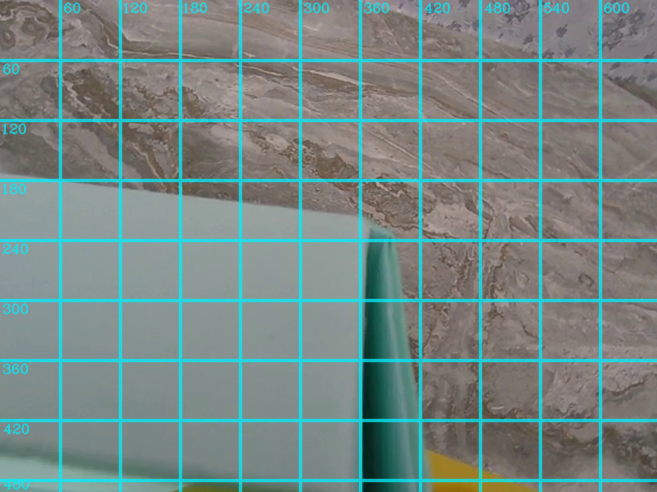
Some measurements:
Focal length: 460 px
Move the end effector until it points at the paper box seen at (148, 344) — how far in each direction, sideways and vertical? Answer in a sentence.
That's 0.026 m to the left and 0.039 m up.
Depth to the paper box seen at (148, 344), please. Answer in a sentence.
It's about 0.060 m away.
